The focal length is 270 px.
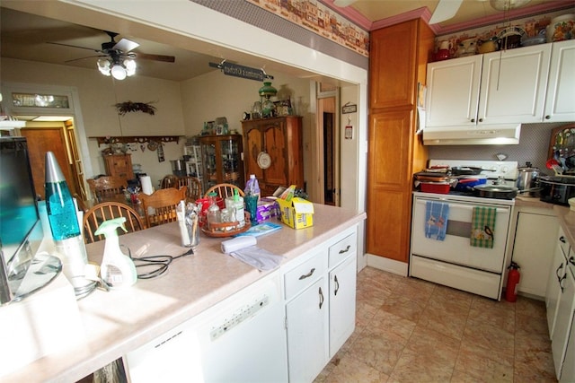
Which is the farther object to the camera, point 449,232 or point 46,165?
point 449,232

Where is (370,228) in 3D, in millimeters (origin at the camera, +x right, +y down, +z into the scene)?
(931, 413, 2975)

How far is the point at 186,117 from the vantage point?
17.5 feet

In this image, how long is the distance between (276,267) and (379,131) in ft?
6.92

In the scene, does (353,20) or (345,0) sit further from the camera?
(353,20)

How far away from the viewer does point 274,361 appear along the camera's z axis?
49.4 inches

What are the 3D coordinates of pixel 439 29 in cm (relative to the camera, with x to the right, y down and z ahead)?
(157, -167, 273)

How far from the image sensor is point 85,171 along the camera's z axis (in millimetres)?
4234

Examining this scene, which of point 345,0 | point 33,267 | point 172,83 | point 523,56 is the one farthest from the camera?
point 172,83

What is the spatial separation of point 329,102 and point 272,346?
296 cm

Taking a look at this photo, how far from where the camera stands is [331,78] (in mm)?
2240

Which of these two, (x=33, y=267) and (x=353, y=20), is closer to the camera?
(x=33, y=267)

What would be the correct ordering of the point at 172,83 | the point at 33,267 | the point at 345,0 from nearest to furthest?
the point at 33,267
the point at 345,0
the point at 172,83

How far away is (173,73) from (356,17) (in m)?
3.43

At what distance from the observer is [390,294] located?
2516 millimetres

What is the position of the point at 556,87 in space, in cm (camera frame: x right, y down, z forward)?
(218, -84, 215)

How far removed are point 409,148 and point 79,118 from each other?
471 centimetres

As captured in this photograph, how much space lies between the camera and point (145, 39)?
130 cm

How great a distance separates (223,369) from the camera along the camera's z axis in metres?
1.02

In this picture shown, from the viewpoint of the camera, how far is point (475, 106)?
2479 millimetres

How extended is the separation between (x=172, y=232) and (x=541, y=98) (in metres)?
3.04

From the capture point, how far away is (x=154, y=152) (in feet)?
16.5

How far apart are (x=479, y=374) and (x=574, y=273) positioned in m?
0.83
